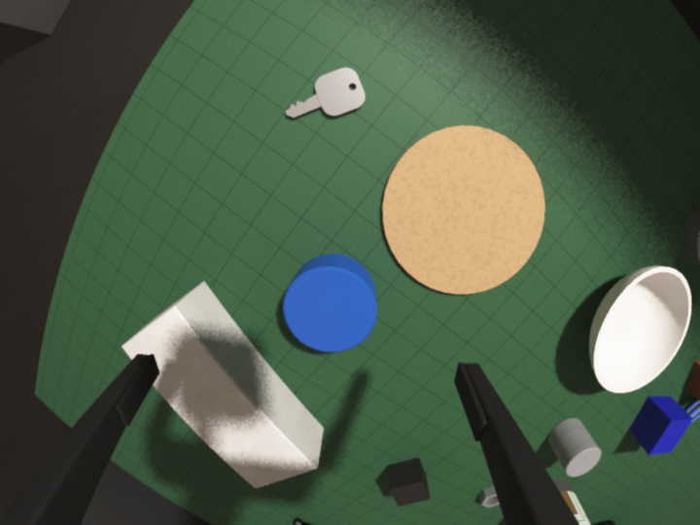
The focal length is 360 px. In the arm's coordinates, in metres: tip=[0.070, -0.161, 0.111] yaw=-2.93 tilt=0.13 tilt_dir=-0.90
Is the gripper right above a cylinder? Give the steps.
Cylinder: pixel (331, 303)
Spot straight below the gripper: (322, 296)
Error right in the image ≈ 0.003 m
Error up in the image ≈ -0.004 m
Image right, in the arm's axes = (cos(yaw), sin(yaw)) = (cos(-2.93), sin(-2.93)) = (-0.978, -0.210)
Image up, in the arm's axes = (-sin(yaw), cos(yaw)) = (0.210, -0.978)
Move = error right · image right + error up · image up = 0.003 · (-0.978, -0.210) + (-0.004) · (0.210, -0.978) = (-0.004, 0.003) m
New position = tip + move = (0.070, -0.161) + (-0.004, 0.003) = (0.066, -0.158) m
Distance to move = √((-0.004)² + 0.003²) = 0.005 m
Lined up (within 0.02 m)? 0.005 < 0.02, so yes
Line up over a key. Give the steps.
Key: pixel (332, 94)
Spot straight below the gripper: (322, 296)
Error right in the image ≈ 0.003 m
Error up in the image ≈ 0.103 m
Image right, in the arm's axes = (cos(yaw), sin(yaw)) = (cos(-2.93), sin(-2.93)) = (-0.978, -0.210)
Image up, in the arm's axes = (-sin(yaw), cos(yaw)) = (0.210, -0.978)
Move = error right · image right + error up · image up = 0.003 · (-0.978, -0.210) + 0.103 · (0.210, -0.978) = (0.019, -0.101) m
New position = tip + move = (0.070, -0.161) + (0.019, -0.101) = (0.089, -0.262) m
Distance to move = √(0.019² + (-0.101)²) = 0.103 m
Already lined up (within 0.02 m)? 0.103 ≥ 0.02, so no
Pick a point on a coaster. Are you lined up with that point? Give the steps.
Coaster: pixel (463, 209)
Spot straight below the gripper: (322, 296)
Error right in the image ≈ 0.074 m
Error up in the image ≈ 0.043 m
Image right, in the arm's axes = (cos(yaw), sin(yaw)) = (cos(-2.93), sin(-2.93)) = (-0.978, -0.210)
Image up, in the arm's axes = (-sin(yaw), cos(yaw)) = (0.210, -0.978)
Move = error right · image right + error up · image up = 0.074 · (-0.978, -0.210) + 0.043 · (0.210, -0.978) = (-0.063, -0.058) m
New position = tip + move = (0.070, -0.161) + (-0.063, -0.058) = (0.007, -0.219) m
Distance to move = √((-0.063)² + (-0.058)²) = 0.086 m
Lined up (within 0.02 m)? 0.086 ≥ 0.02, so no
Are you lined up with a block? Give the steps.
Block: pixel (228, 390)
Spot straight below the gripper: (322, 296)
Error right in the image ≈ -0.052 m
Error up in the image ≈ -0.053 m
Image right, in the arm's axes = (cos(yaw), sin(yaw)) = (cos(-2.93), sin(-2.93)) = (-0.978, -0.210)
Image up, in the arm's axes = (-sin(yaw), cos(yaw)) = (0.210, -0.978)
Move = error right · image right + error up · image up = -0.052 · (-0.978, -0.210) + (-0.053) · (0.210, -0.978) = (0.040, 0.063) m
New position = tip + move = (0.070, -0.161) + (0.040, 0.063) = (0.110, -0.098) m
Distance to move = √(0.040² + 0.063²) = 0.075 m
Lined up (within 0.02 m)? 0.075 ≥ 0.02, so no
